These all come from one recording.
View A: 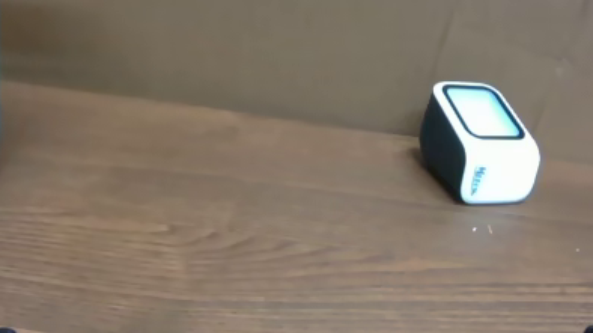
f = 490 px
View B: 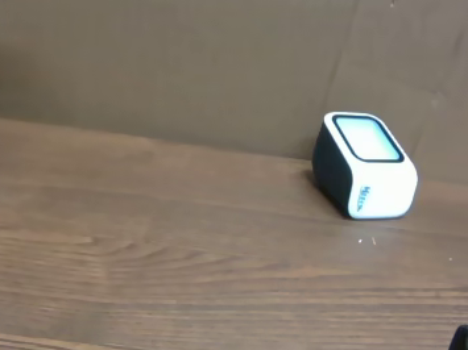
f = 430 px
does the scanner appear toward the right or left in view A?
right
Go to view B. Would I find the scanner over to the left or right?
right
